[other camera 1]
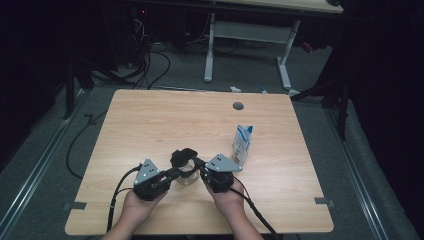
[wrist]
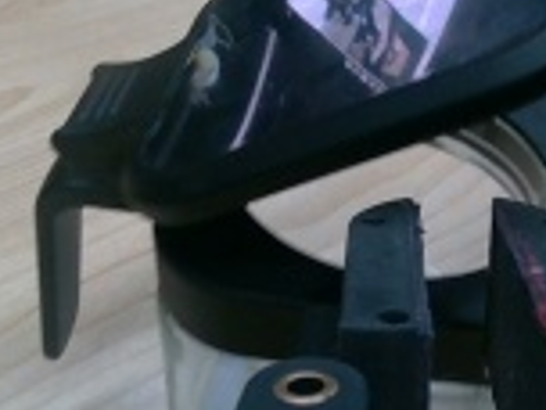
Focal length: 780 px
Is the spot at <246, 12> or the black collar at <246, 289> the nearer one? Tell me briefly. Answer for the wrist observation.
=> The black collar at <246, 289> is closest.
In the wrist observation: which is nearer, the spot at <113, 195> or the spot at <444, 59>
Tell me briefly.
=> The spot at <444, 59> is closest.
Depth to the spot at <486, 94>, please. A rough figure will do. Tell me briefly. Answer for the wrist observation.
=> That's 10 cm.
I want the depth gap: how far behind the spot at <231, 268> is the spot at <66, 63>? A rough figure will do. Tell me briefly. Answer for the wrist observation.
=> 19 cm.
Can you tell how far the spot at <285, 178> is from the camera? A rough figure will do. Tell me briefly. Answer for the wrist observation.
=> Depth: 11 cm.
